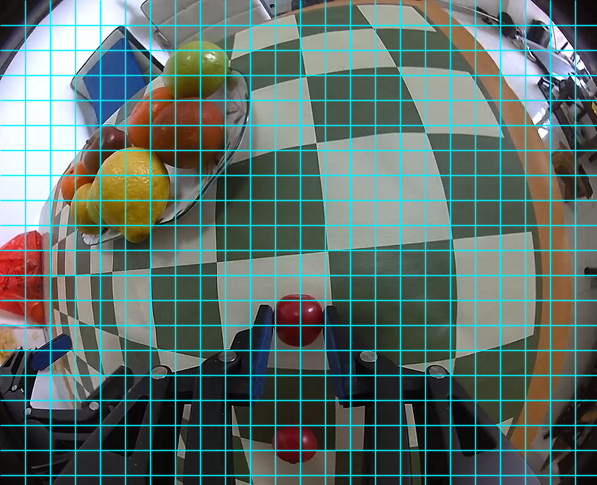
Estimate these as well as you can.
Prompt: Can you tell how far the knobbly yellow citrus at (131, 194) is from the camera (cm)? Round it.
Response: 11 cm

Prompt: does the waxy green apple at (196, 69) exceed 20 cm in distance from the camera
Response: no

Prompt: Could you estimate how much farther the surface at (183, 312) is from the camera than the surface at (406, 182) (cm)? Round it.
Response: 4 cm

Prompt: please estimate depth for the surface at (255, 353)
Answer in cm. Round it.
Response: 8 cm

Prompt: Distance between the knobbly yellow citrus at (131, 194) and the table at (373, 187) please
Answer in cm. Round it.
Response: 15 cm

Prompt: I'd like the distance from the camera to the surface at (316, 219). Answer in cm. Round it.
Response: 14 cm

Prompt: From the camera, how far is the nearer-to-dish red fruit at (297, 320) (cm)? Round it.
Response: 12 cm

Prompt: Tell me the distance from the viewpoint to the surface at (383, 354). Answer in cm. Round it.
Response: 12 cm

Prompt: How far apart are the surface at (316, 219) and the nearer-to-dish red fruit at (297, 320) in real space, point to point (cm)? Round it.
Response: 6 cm

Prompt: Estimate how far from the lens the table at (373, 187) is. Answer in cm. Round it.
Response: 13 cm

